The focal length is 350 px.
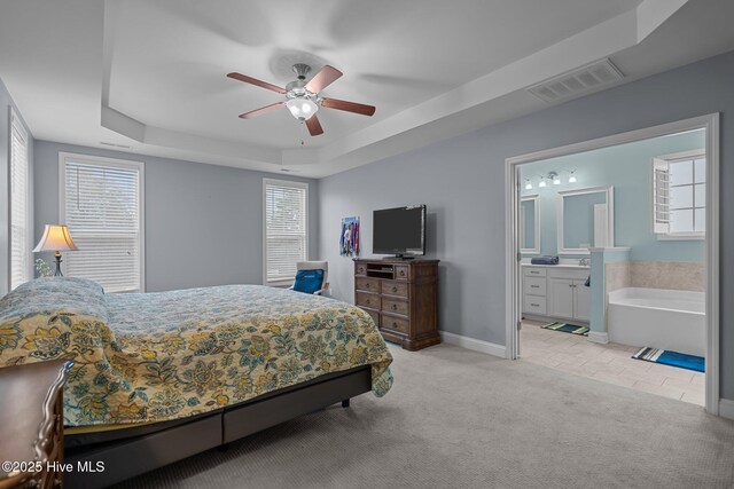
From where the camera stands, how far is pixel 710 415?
2480 mm

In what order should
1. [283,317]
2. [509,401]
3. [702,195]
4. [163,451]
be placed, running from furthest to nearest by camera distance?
[702,195] > [509,401] > [283,317] > [163,451]

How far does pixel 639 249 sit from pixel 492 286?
98.7 inches

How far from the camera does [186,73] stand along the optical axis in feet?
10.1

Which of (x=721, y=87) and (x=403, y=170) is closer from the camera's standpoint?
(x=721, y=87)

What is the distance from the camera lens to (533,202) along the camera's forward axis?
6102 millimetres

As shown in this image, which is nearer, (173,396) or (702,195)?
(173,396)

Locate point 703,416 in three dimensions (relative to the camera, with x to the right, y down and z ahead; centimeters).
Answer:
(234, 120, 247)

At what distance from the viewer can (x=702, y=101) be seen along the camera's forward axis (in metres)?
2.52

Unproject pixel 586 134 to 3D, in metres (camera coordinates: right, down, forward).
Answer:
(1.93, -0.97, 3.11)

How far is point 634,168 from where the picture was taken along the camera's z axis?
4.84 meters

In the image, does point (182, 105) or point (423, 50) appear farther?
point (182, 105)

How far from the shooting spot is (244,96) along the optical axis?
11.7 ft

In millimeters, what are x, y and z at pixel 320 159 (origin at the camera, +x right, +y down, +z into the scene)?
(-718, -1312, 5484)

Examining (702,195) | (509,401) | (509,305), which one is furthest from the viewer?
(702,195)

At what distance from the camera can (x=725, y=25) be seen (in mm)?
2107

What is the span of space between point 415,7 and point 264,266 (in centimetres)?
452

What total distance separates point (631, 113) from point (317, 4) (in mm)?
2561

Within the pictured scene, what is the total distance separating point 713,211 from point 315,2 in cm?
304

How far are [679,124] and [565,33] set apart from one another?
3.51ft

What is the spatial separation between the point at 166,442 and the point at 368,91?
10.5 ft

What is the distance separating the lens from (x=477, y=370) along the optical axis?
3404mm

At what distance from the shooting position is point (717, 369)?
2.46 metres
